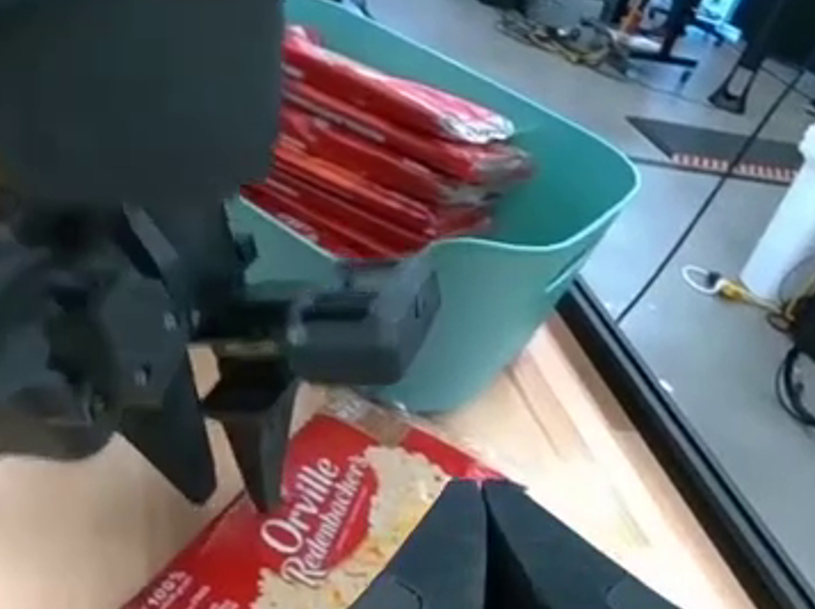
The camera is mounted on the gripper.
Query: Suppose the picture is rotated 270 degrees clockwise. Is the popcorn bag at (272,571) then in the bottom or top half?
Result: Bottom.
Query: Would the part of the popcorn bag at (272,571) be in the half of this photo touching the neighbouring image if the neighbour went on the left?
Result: Yes.
